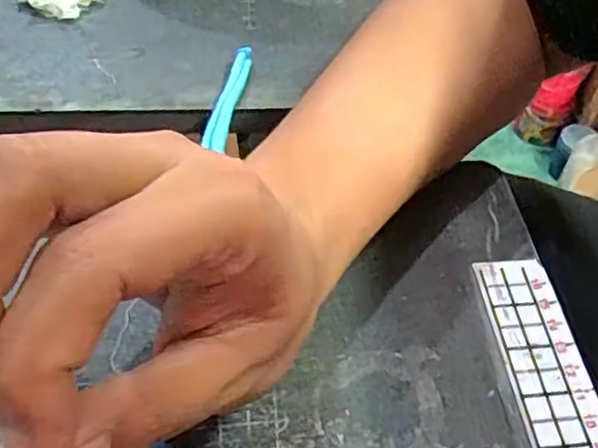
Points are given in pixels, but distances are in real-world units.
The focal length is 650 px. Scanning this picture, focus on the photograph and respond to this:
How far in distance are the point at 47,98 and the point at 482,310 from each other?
244mm

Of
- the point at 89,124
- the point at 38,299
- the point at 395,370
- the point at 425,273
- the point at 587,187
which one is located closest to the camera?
the point at 38,299

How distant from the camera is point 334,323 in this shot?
27.0cm

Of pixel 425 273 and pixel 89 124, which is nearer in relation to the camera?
pixel 425 273

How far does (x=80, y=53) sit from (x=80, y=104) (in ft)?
0.142

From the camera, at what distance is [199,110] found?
1.147 feet

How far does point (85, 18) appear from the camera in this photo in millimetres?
389

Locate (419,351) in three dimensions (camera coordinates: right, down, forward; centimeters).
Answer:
(4.9, 5.1, 26.5)

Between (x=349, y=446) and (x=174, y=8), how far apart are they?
28.9 cm

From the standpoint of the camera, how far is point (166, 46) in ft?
1.243

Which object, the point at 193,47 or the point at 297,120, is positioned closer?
the point at 297,120

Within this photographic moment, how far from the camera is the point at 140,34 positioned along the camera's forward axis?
1.262ft

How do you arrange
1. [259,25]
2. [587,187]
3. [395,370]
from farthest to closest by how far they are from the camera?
[587,187], [259,25], [395,370]

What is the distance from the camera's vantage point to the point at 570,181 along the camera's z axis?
3.698ft

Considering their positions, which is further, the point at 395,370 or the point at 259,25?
the point at 259,25

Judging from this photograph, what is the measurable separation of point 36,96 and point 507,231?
251 millimetres

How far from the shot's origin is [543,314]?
0.910 ft

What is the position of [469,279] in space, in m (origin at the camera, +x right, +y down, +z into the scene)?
(0.076, 0.024, 0.287)

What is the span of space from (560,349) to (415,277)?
0.065 metres

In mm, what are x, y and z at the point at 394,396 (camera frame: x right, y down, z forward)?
(37, 65, 253)

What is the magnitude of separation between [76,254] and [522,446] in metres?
0.183

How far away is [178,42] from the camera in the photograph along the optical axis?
38.3 cm

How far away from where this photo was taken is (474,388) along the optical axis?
25.6 centimetres
